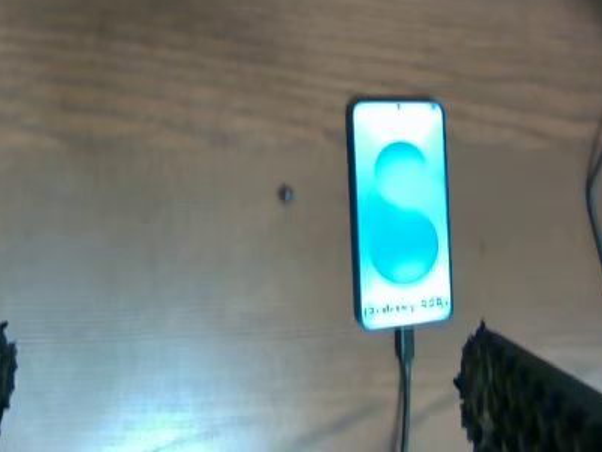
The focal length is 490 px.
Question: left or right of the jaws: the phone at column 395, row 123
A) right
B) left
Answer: A

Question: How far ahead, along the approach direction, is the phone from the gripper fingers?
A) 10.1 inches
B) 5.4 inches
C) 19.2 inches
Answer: A

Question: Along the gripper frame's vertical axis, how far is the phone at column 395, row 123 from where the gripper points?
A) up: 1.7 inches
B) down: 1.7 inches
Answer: B

